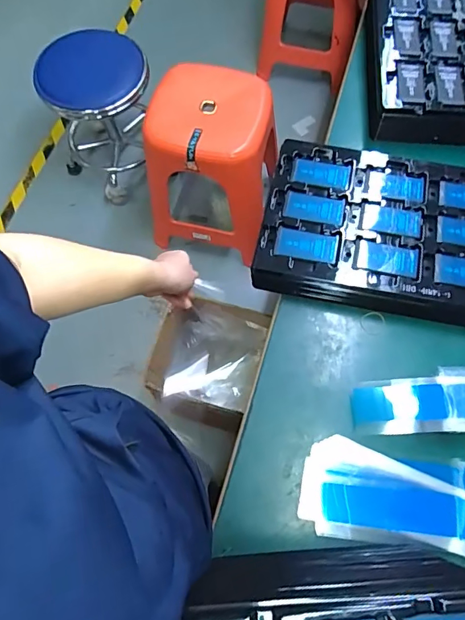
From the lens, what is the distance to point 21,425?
0.665ft

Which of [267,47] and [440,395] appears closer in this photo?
[440,395]

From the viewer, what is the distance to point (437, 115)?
0.64 meters

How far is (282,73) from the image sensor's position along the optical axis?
163.4 centimetres

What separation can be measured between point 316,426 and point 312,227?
0.877ft

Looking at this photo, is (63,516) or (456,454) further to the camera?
(456,454)

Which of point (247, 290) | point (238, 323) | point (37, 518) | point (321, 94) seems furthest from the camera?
point (321, 94)

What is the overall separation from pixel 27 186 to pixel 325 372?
136.5 cm

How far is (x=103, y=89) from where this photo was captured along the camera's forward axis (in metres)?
1.23

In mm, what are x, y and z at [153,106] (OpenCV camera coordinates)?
(-192, -507, 1092)

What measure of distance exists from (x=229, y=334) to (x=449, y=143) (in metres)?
0.72

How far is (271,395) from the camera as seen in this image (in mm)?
566

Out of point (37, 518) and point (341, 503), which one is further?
point (341, 503)

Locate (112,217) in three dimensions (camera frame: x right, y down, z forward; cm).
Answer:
(-39.4, -31.2, 149.8)

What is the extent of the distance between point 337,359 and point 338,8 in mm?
1333

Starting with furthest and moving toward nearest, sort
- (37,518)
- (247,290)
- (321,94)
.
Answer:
(321,94) → (247,290) → (37,518)

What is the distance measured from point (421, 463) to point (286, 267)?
0.30m

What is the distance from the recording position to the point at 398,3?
0.73 meters

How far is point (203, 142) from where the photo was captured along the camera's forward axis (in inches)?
40.44

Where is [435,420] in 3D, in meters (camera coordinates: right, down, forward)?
(0.245, 0.132, 0.509)

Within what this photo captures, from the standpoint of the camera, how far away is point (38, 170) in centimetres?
154.6

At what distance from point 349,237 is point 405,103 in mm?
254

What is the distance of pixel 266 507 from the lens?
51.5 centimetres
